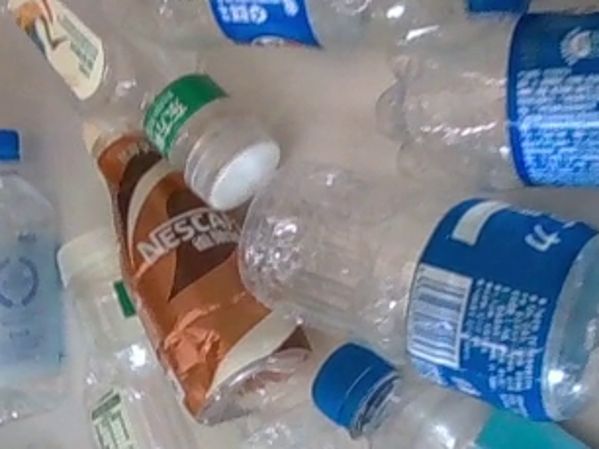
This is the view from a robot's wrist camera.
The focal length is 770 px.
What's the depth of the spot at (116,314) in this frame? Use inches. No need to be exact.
14
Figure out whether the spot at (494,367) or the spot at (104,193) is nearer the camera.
spot at (494,367)
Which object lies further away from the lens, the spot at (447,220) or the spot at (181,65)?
spot at (181,65)
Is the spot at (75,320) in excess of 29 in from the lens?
No.
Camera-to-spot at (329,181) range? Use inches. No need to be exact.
11
